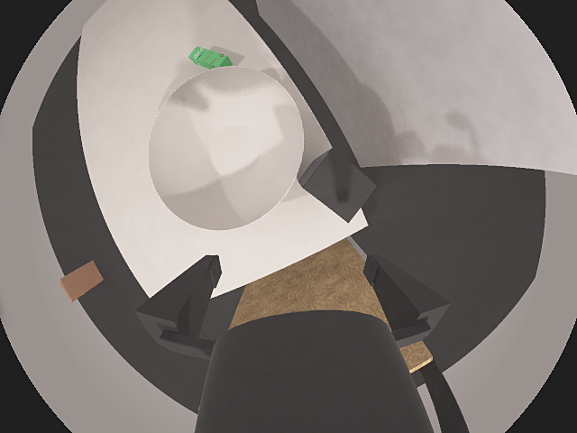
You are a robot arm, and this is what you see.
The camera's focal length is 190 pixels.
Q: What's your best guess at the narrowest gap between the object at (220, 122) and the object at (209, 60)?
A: Approx. 0.060 meters
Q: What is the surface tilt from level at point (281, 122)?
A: Approx. 49°
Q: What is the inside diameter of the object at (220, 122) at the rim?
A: Approx. 0.243 meters
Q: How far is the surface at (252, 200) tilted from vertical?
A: Approx. 42°
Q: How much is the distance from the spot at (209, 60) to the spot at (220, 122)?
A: Approx. 0.134 meters
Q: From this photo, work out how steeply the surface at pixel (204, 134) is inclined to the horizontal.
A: Approx. 33°
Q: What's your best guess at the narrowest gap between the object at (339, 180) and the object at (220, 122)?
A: Approx. 0.008 meters
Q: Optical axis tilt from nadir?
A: Approx. 13°
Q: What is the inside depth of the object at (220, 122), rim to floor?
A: Approx. 0.097 meters
